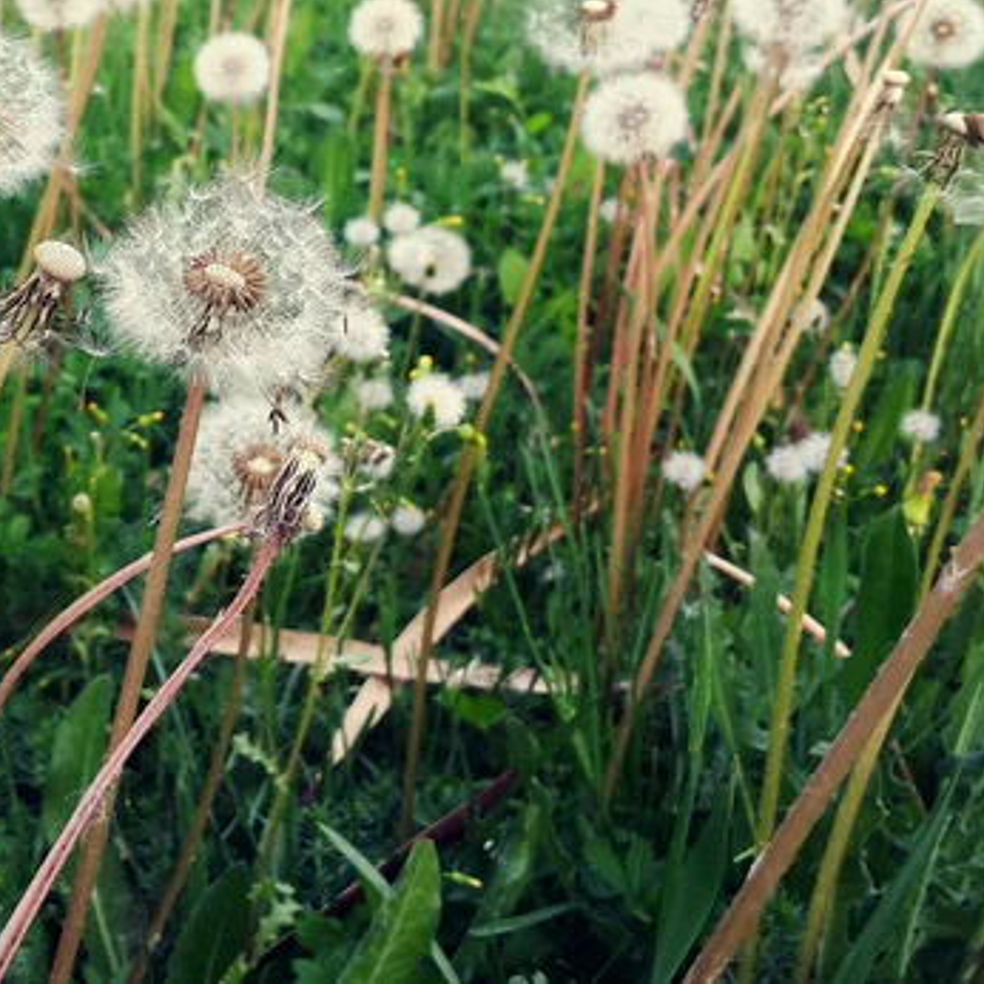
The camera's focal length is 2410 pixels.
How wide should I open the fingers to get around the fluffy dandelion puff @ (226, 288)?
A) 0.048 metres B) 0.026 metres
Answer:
A
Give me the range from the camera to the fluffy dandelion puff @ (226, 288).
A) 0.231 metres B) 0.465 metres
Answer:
B
